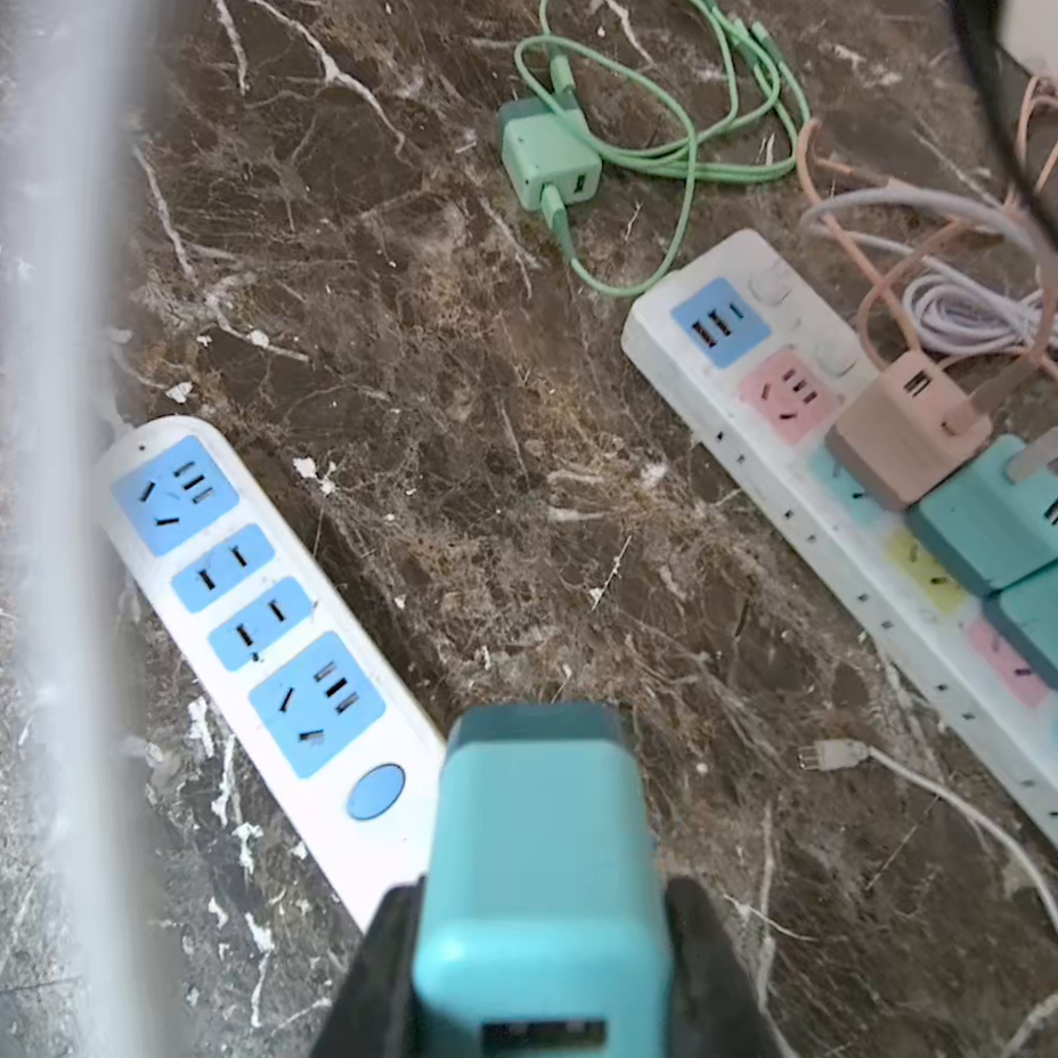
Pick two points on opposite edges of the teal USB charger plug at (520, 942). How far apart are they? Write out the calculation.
Actual span: about 2.5 cm
Edges: (416, 942), (669, 942)
Span in pixels = 669 - 416 = 253 px
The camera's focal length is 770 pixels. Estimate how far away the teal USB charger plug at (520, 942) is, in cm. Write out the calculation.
Depth = focal length * actual span / span in pixels = 770 * 2.5 / 253 = 7.6 cm
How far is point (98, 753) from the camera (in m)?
0.269
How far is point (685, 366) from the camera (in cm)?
32.5
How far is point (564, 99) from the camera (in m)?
0.381
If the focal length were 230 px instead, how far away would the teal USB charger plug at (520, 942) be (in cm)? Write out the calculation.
Depth = focal length * actual span / span in pixels = 230 * 2.5 / 253 = 2.3 cm
